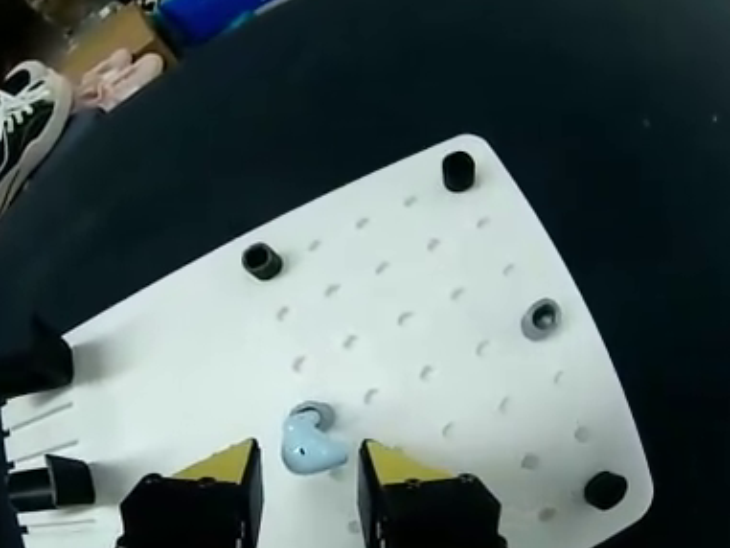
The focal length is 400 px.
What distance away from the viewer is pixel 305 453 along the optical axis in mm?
94

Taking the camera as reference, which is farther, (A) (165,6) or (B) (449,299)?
(A) (165,6)

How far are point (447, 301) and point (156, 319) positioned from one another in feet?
0.39

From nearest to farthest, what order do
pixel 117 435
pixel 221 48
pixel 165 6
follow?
pixel 117 435 < pixel 221 48 < pixel 165 6

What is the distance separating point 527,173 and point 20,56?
4583 millimetres

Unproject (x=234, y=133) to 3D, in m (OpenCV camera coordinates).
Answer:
(-0.066, -0.075, 0.195)

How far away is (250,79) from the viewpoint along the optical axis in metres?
0.21

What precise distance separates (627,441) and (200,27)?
4.044 feet

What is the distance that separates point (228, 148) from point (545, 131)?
15.3 centimetres

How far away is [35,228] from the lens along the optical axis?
0.22 meters

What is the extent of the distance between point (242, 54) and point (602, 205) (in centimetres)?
22.0

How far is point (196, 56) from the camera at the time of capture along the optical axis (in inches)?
9.29

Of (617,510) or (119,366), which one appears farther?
(119,366)

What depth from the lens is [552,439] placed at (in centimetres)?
11.3

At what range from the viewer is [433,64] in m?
0.18

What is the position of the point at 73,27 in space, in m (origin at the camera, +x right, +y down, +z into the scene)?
(-2.225, -2.045, 2.156)

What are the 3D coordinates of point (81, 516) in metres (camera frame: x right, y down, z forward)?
(-0.131, 0.116, 0.131)

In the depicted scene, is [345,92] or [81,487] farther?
[345,92]

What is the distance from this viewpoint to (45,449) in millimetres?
147

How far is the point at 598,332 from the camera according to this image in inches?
4.98

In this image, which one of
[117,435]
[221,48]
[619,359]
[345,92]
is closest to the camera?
[619,359]

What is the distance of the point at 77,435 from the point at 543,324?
20.5 centimetres

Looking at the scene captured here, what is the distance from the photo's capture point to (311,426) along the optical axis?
10.0 cm
